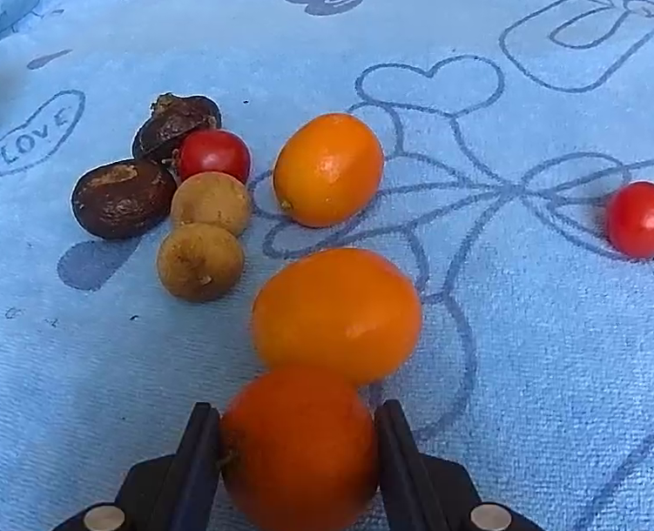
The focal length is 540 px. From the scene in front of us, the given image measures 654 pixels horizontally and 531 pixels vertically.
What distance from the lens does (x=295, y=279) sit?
0.137 m

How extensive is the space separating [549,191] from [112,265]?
0.171 m

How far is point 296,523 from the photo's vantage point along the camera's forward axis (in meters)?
0.101

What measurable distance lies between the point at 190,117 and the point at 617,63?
0.240 meters

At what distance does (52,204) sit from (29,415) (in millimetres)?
112

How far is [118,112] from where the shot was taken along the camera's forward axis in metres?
0.272

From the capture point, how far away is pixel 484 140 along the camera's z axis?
0.224m

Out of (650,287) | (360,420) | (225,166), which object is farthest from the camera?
(225,166)

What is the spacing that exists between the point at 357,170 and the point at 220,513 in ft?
0.382

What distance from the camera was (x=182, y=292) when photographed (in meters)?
0.165

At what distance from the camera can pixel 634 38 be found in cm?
27.8

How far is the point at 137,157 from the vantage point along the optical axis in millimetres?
220

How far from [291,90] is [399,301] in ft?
0.560

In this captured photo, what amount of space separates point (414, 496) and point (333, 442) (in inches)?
0.93

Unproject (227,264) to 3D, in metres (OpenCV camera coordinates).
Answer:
(-0.031, 0.000, 0.165)

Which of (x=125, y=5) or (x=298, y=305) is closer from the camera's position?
(x=298, y=305)

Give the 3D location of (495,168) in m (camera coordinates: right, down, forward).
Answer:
(0.069, -0.040, 0.209)

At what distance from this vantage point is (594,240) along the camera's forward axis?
18.0 cm

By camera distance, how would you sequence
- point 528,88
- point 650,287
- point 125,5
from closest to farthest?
point 650,287 < point 528,88 < point 125,5

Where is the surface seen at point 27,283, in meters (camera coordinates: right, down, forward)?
(-0.117, 0.006, 0.187)

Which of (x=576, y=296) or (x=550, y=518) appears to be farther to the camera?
(x=576, y=296)

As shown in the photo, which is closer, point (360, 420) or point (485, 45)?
point (360, 420)

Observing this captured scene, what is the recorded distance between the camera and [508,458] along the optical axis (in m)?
0.127
